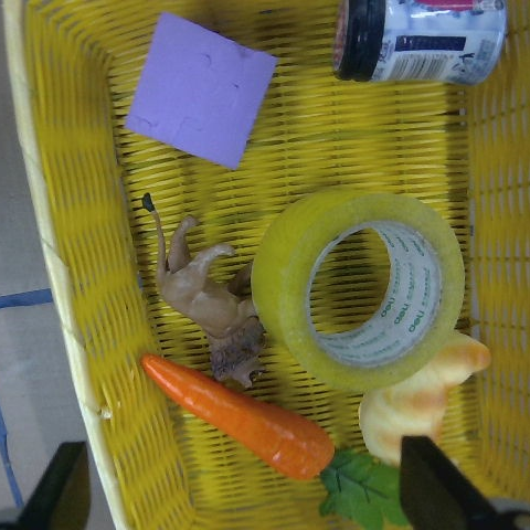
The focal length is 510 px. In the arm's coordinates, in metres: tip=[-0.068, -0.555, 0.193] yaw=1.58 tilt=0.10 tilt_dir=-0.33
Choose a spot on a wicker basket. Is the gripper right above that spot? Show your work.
Wicker basket: pixel (467, 149)
Where the gripper would land: (232, 313)
Gap right in the image ≈ 0.144 m
Gap up in the image ≈ 0.094 m
Image right, in the arm's axes = (cos(yaw), sin(yaw)) = (cos(1.58), sin(1.58)) = (-0.009, 1.000)
Image up, in the arm's axes = (-sin(yaw), cos(yaw)) = (-1.000, -0.009)
Move = gap right × image right + gap up × image up = 0.144 × (-0.009, 1.000) + 0.094 × (-1.000, -0.009) = (-0.095, 0.143) m
Target = tip + move = (-0.068, -0.555) + (-0.095, 0.143) = (-0.163, -0.412) m
Length of the move = √((-0.095)² + 0.143²) = 0.172 m
Lined up (within 0.02 m)? 0.172 ≥ 0.02, so no
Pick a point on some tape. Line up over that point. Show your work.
Tape: pixel (371, 356)
Where the gripper would land: (232, 313)
Gap right in the image ≈ 0.078 m
Gap up in the image ≈ -0.019 m
Image right, in the arm's axes = (cos(yaw), sin(yaw)) = (cos(1.58), sin(1.58)) = (-0.009, 1.000)
Image up, in the arm's axes = (-sin(yaw), cos(yaw)) = (-1.000, -0.009)
Move = gap right × image right + gap up × image up = 0.078 × (-0.009, 1.000) + (-0.019) × (-1.000, -0.009) = (0.018, 0.078) m
Target = tip + move = (-0.068, -0.555) + (0.018, 0.078) = (-0.050, -0.477) m
Length of the move = √(0.018² + 0.078²) = 0.080 m
Lined up to begin with (within 0.02 m)? 0.080 ≥ 0.02, so no
